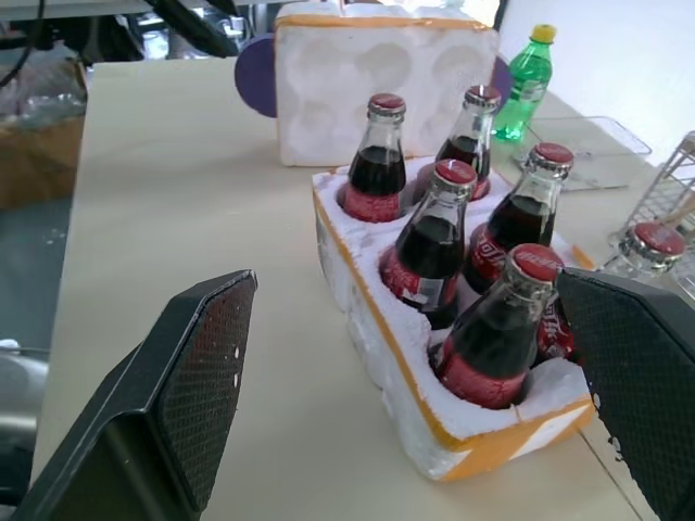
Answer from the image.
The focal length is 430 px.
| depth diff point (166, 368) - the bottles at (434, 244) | -20 centimetres |
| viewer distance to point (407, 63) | 47 centimetres |
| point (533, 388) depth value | 25 centimetres |
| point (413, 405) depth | 26 centimetres |
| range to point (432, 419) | 23 centimetres |
